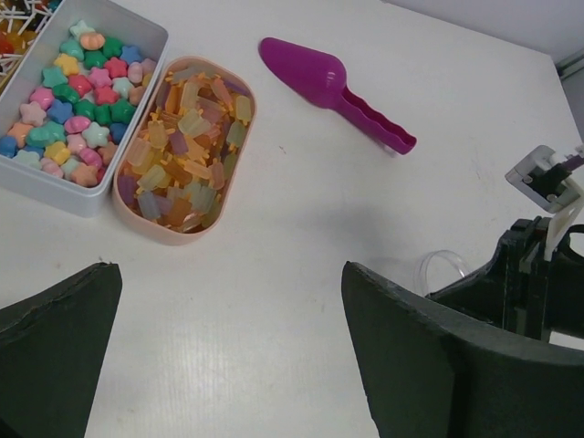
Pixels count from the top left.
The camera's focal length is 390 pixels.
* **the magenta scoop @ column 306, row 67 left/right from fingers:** right 81 millimetres
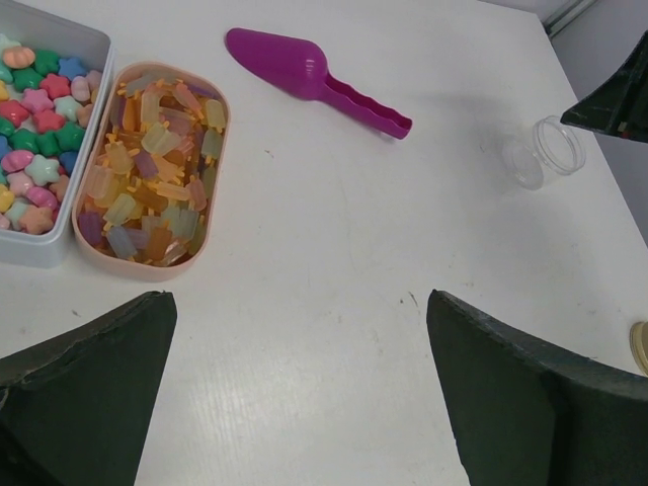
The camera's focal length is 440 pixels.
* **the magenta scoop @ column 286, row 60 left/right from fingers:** left 25 millimetres
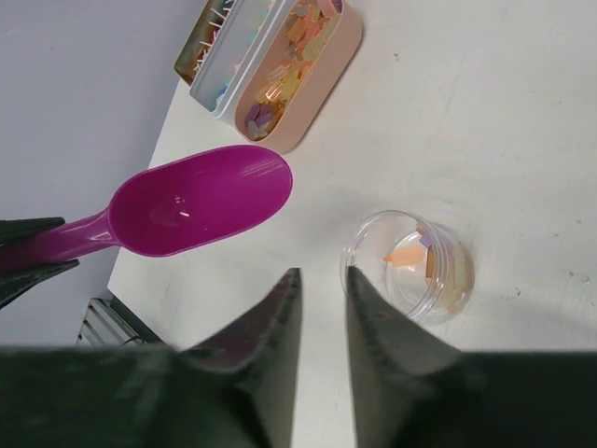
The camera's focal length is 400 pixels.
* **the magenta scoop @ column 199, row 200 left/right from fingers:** left 85 millimetres
